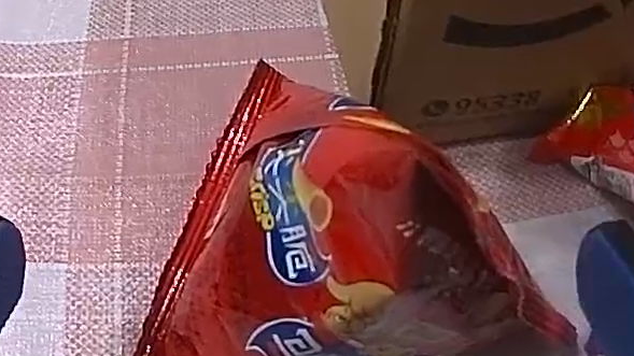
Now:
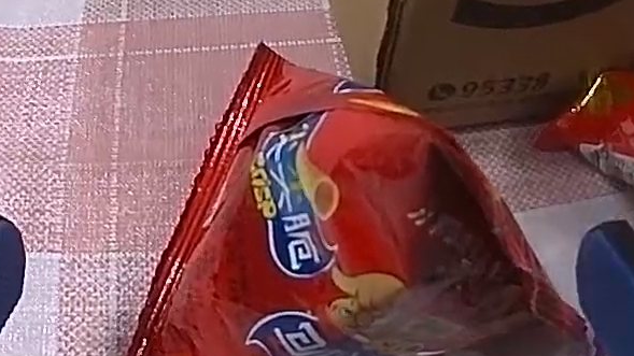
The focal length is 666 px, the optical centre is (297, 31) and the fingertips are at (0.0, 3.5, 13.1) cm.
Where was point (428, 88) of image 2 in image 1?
[422, 105]
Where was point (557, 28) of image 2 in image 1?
[546, 46]
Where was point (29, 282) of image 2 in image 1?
[35, 289]
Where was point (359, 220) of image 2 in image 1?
[352, 232]
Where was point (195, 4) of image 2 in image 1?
[197, 22]
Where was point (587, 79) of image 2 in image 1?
[577, 94]
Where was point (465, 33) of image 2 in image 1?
[457, 52]
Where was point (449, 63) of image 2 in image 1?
[442, 81]
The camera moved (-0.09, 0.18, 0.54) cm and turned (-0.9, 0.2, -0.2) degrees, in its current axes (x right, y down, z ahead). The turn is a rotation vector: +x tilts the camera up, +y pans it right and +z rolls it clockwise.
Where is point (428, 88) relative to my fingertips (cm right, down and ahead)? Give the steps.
In image 1: (422, 105)
Lens distortion: small
Without the rotation = (422, 105) rotated by (0.9, -0.2, 0.2) degrees = (419, 95)
Disparity in x = 419 - 428 = -9 px, too small to triangulate
Depth by eye ~ 15.1 cm
Right of the camera = (x - centre x) * depth / focal length = (428 - 297) * 15.1 / 666 = 3.0 cm
Down from the camera = (y - centre y) * depth / focal length = (88 - 31) * 15.1 / 666 = 1.3 cm
Offset = (right, down, depth) - fingertips = (3.0, 1.3, 15.1) - (0.0, 3.5, 13.1) = (3.0, -2.2, 2.0) cm
Between the fingers? no
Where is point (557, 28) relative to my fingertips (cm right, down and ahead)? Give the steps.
In image 1: (546, 46)
Lens distortion: large, but it mostly cancels out here
Without the rotation = (546, 46) rotated by (0.9, -0.2, 0.2) degrees = (543, 36)
Disparity in x = 543 - 557 = -14 px
Pixels from centre = 543 - 297 = 246 px
Depth = (focal length * move right - pixels from centre * move ahead) / disparity = (666 * (-0.09) - 246 * 0.54) / (-14) = (-59.94 - 132.84) / (-14) = -192.78 / (-14) = 13.8 cm
Right of the camera ~ 5.7 cm
Down from the camera ~ -0.1 cm
Offset = (right, down, depth) - fingertips = (5.7, -0.1, 13.8) - (0.0, 3.5, 13.1) = (5.7, -3.6, 0.7) cm
Between the fingers? no
